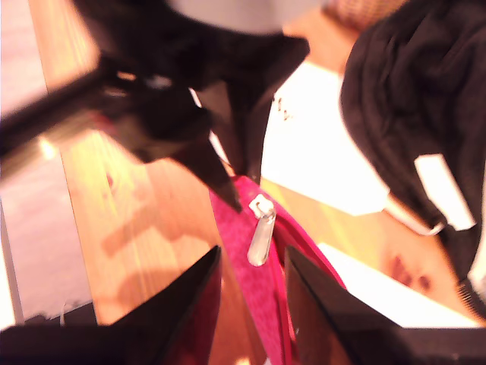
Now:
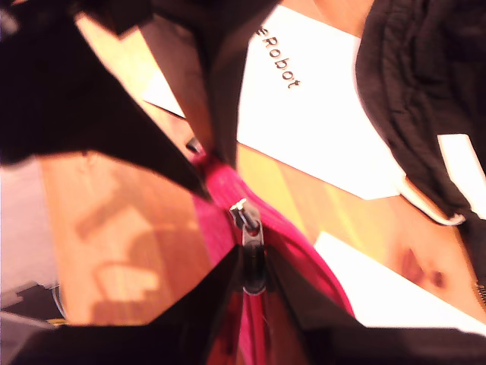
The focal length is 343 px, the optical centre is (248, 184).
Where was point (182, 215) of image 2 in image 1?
[195, 231]
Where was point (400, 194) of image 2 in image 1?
[384, 209]
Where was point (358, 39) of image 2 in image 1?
[341, 79]
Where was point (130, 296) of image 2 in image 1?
hidden
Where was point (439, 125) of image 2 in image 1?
[414, 151]
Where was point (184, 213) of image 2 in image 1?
[197, 229]
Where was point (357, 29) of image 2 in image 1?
[340, 69]
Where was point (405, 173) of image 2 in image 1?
[388, 191]
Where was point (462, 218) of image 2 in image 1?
[439, 227]
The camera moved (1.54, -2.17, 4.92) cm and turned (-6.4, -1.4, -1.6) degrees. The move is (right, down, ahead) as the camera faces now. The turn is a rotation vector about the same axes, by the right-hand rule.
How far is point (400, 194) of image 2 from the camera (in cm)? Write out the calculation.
Same point in image 1: (384, 209)
Lens distortion: small
Without the rotation = (384, 209) rotated by (6.4, 1.4, 1.6) degrees = (393, 175)
Parallax in y = 175 − 194 = -19 px
Pixels from centre = 175 − 184 = -9 px
Depth = (focal length × move down − pixels from centre × move ahead) ÷ parallax = (343 × (-2.17) − (-9) × 4.92) ÷ (-19) = (-744.31 − (-44.28)) ÷ (-19) = -700.03 ÷ (-19) = 36.8 cm
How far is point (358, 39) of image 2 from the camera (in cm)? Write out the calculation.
Same point in image 1: (341, 79)
Lens distortion: small
Without the rotation = (341, 79) rotated by (6.4, 1.4, 1.6) degrees = (358, 37)
Parallax in y = 37 − 39 = -2 px, too small to triangulate
Estimated depth ≈ 44.1 cm
